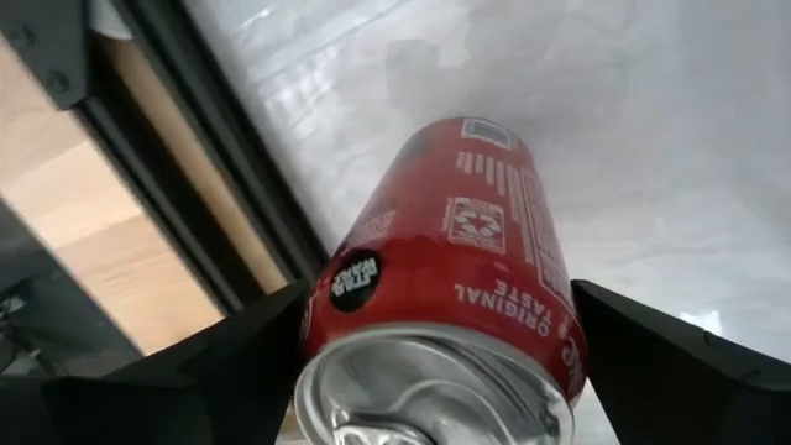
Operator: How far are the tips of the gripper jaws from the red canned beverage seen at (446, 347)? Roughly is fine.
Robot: approximately 0.04 metres
